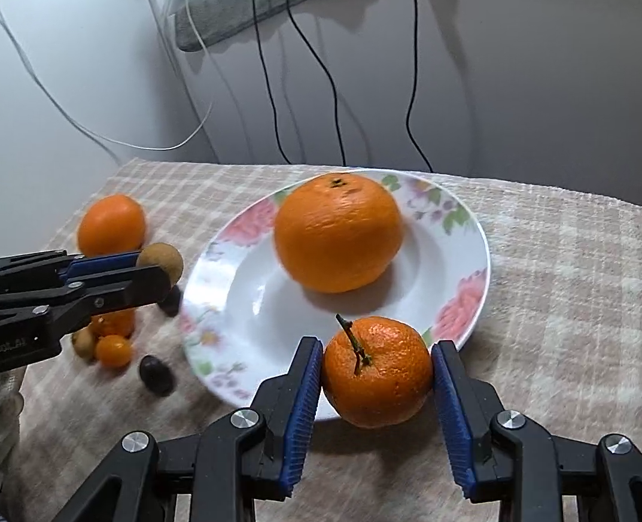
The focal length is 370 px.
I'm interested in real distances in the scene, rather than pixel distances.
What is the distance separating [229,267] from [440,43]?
34.3cm

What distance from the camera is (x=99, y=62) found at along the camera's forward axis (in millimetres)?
451

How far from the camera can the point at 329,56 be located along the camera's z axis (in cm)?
44.3

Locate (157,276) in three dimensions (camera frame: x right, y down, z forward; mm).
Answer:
(-81, 8, 168)

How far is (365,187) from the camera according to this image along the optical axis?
199 mm

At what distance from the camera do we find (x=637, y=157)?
1.015ft

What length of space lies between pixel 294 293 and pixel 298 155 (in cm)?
42.2

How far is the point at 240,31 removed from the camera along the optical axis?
465 mm

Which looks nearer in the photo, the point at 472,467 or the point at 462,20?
the point at 472,467

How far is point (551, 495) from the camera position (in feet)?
0.155

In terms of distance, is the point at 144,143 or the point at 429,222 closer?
the point at 429,222

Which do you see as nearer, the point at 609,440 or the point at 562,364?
the point at 609,440

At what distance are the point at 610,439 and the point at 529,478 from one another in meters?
0.025

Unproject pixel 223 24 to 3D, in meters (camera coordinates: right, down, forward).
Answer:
(-0.161, -0.353, 0.464)

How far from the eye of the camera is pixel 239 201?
0.343 metres

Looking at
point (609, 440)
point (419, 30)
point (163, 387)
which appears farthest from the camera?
point (419, 30)

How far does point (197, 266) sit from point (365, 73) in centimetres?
34.9

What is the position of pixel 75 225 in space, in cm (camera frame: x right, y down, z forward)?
(-35.3, -4.7, 44.0)

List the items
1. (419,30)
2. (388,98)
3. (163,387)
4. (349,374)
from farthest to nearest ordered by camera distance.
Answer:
(388,98) → (419,30) → (163,387) → (349,374)

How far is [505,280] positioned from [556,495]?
0.170 m

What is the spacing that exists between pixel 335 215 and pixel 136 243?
0.778ft

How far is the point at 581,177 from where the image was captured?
37.5cm

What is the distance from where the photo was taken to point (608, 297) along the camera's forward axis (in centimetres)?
16.7
